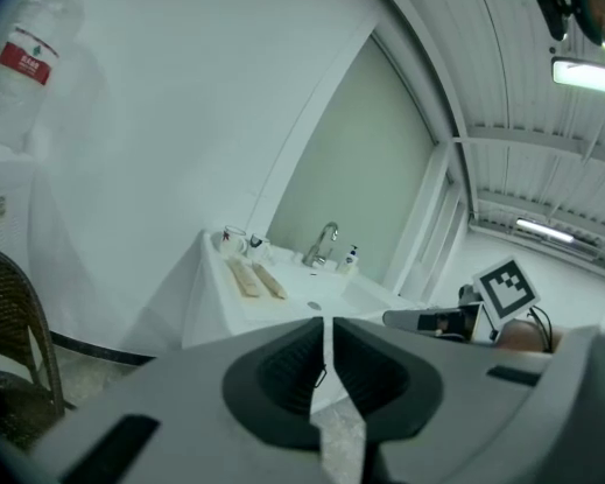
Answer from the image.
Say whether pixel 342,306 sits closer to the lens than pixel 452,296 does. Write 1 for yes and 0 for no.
1
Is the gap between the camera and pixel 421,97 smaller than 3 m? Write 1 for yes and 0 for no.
1
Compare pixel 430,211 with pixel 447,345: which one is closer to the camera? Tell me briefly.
Pixel 447,345 is nearer.
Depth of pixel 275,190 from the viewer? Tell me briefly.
0.749 m.
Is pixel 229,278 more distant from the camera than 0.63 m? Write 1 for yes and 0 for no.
0
